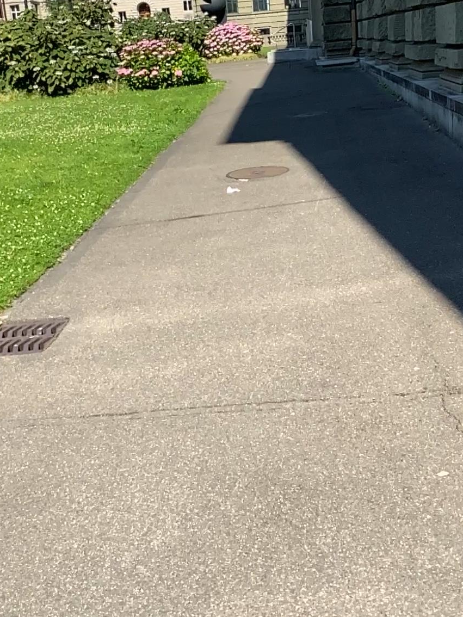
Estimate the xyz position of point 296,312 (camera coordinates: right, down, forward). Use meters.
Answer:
(0.34, 0.02, 4.58)

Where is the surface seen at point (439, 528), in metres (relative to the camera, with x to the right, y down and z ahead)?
(0.61, 0.64, 2.55)

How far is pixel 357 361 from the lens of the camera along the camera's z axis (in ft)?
12.7

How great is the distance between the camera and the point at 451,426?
3155mm

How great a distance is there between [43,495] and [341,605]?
1.19 m

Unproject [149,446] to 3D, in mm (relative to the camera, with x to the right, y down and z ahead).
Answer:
(-309, 519, 3308)

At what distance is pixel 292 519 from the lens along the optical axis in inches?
107

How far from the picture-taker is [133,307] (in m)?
4.94

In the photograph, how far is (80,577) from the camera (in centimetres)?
253

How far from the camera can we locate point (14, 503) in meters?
2.98

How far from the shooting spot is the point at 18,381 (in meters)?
4.09

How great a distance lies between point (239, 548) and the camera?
2591mm

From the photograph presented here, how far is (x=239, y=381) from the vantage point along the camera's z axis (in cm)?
382
